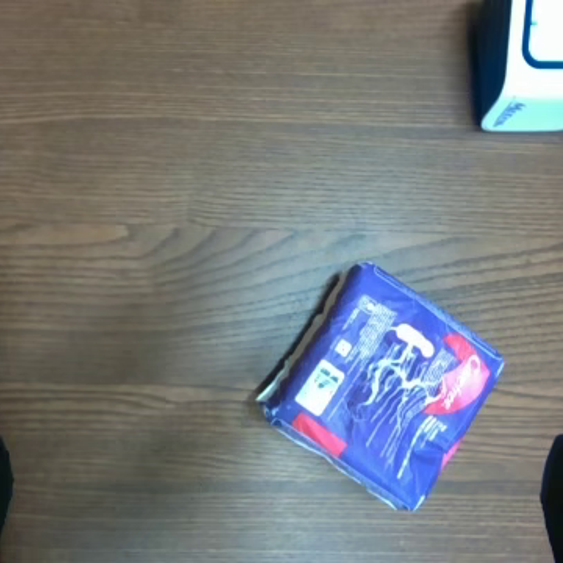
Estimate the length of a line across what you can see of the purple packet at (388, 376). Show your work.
Real size ≈ 12.5 cm
Opposite edges: (332, 462), (435, 307)
Size in the image = √((435 - 332)² + (462 - 307)²) = 186 px
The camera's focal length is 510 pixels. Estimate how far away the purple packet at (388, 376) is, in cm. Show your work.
Distance = focal length · real size / size in the image = 510 · 12.5 / 186 = 34.3 cm
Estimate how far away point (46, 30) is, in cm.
41.5
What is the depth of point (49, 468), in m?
0.38
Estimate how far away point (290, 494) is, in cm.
38.6
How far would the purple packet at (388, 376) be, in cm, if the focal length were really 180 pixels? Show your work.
Distance = focal length · real size / size in the image = 180 · 12.5 / 186 = 12.1 cm
